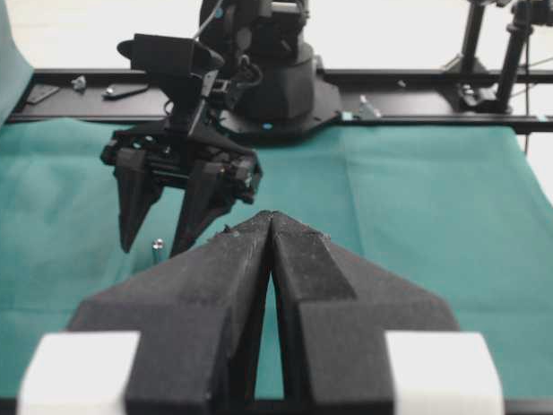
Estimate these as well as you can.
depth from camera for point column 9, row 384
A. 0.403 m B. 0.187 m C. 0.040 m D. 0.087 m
A. 0.403 m
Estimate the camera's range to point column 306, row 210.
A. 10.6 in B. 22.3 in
B. 22.3 in
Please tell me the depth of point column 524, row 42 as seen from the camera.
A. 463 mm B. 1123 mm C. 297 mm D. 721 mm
D. 721 mm
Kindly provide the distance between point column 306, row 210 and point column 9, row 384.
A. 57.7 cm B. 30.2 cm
B. 30.2 cm
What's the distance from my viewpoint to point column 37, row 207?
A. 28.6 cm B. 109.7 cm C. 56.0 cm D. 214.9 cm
C. 56.0 cm
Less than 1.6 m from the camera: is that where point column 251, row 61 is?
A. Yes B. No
A. Yes
